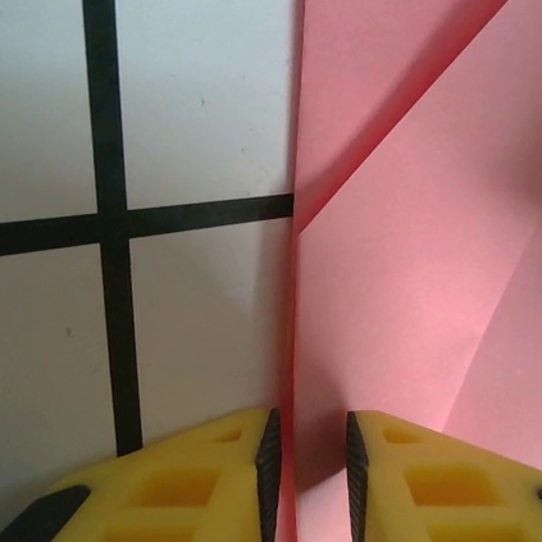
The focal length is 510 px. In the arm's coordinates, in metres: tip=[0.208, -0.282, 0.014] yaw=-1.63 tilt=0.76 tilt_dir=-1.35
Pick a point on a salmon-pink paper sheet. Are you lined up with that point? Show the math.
Salmon-pink paper sheet: pixel (497, 85)
Where the gripper would land if it went straight down: (303, 425)
Offset right in the image ≈ 0.054 m
Offset up in the image ≈ 0.062 m
Image right, in the arm's axes = (cos(yaw), sin(yaw)) = (cos(-1.63), sin(-1.63)) = (-0.059, -0.998)
Image up, in the arm's axes = (-sin(yaw), cos(yaw)) = (0.998, -0.059)
Move = offset right × image right + offset up × image up = 0.054 × (-0.059, -0.998) + 0.062 × (0.998, -0.059) = (0.059, -0.058) m
New position = tip + move = (0.208, -0.282) + (0.059, -0.058) = (0.267, -0.340) m
Distance to move = √(0.059² + (-0.058)²) = 0.083 m
Lined up (within 0.02 m)? 0.083 ≥ 0.02, so no
